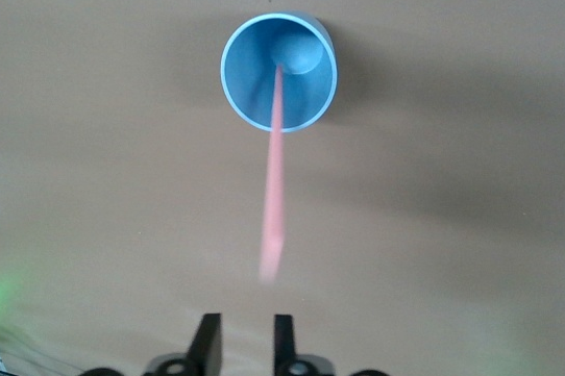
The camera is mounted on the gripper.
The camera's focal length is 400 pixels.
How far do the fingertips need to slide left or right to match up with the blue cup at column 291, row 40?
=> right by 0.026 m
How far away along the pointing direction is the blue cup at column 291, row 40 from the gripper fingertips?
=> around 0.210 m
